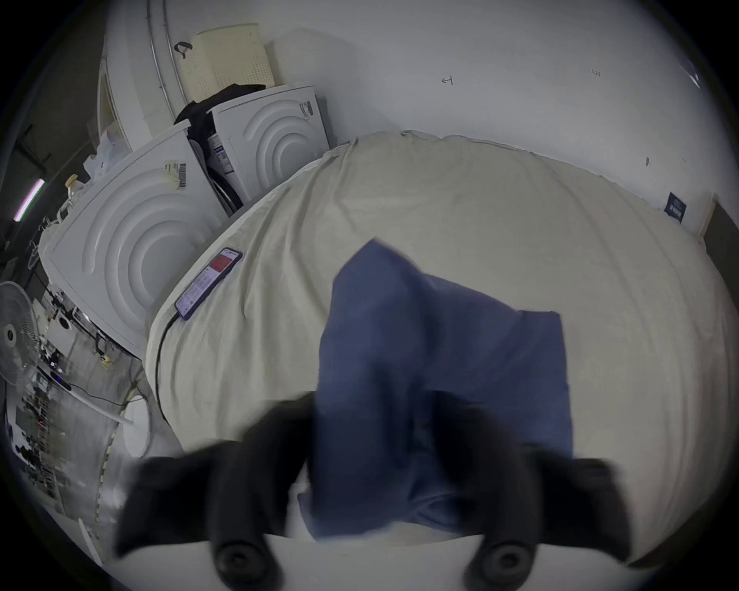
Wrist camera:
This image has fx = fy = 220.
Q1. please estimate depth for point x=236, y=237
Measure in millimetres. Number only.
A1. 393

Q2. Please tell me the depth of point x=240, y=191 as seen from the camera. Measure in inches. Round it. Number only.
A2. 26

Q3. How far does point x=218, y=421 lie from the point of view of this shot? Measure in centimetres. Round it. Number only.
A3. 18

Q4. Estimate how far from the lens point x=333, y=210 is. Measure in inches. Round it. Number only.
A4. 15

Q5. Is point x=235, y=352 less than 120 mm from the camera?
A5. No.

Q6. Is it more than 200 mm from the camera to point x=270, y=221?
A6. Yes.

